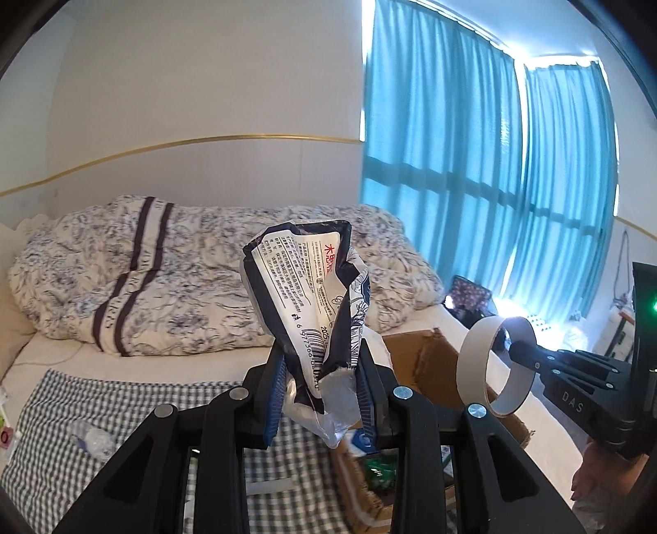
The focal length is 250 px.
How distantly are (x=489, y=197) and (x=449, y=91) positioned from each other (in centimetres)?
86.7

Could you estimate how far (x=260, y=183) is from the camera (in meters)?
1.182

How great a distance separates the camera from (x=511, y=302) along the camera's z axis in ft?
6.099

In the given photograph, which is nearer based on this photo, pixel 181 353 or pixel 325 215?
pixel 181 353

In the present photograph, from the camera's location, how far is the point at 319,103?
1.070 meters

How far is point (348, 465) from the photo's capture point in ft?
0.719

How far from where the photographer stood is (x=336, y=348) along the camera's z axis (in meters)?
0.103

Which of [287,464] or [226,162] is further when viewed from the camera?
[226,162]

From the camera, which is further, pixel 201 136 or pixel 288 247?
pixel 201 136

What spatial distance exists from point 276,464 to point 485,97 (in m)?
2.291

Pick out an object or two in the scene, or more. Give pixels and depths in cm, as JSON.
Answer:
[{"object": "crumpled snack wrapper", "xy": [306, 288], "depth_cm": 12.9}]

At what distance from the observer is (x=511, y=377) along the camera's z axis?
178mm

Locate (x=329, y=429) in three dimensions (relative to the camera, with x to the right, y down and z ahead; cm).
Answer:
(0.5, 7.1, 10.7)

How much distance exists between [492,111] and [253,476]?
2.349 meters

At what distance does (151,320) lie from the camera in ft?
1.814

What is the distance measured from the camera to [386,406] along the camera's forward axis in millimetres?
73

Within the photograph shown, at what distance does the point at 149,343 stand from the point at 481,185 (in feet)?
6.943

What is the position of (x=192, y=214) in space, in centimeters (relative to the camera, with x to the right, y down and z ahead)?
(-52.2, -27.8, 93.2)
